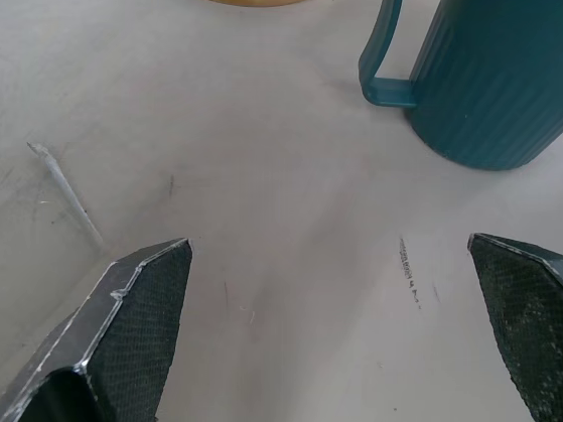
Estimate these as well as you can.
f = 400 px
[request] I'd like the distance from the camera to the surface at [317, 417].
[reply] about 12.3 cm
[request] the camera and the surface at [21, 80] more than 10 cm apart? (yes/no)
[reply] yes
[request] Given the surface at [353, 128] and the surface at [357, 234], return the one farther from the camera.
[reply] the surface at [353, 128]
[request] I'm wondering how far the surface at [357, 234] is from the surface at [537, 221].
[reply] about 8.2 cm
